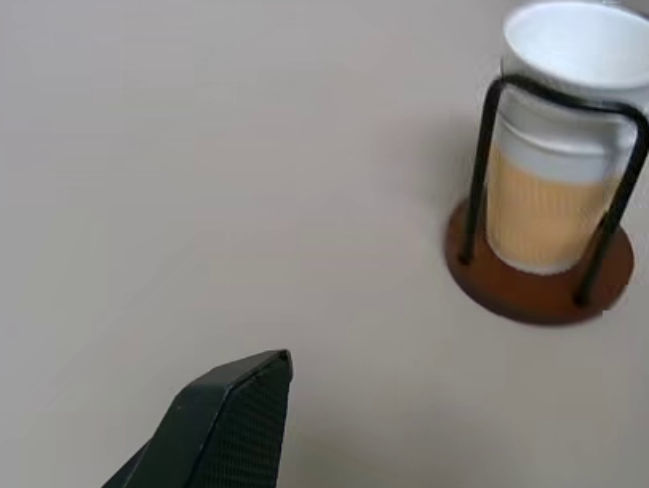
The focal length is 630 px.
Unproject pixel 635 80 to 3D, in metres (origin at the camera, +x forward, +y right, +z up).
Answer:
(0.227, 0.116, 0.061)

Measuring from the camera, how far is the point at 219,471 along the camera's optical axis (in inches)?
2.87

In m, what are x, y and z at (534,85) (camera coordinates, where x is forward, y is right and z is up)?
(0.236, 0.080, 0.060)

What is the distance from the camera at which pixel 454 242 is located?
12.71 inches

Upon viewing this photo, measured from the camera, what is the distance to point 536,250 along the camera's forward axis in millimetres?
294

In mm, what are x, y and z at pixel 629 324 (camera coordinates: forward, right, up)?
(293, 149, -39)

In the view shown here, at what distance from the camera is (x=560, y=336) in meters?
0.290

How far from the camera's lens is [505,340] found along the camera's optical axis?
290 mm

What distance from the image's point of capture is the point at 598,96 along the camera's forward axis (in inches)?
9.05

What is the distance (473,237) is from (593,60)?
0.322 feet

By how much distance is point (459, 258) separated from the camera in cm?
31.5

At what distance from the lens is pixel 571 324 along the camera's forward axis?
295 millimetres

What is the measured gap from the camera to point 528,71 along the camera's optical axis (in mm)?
236
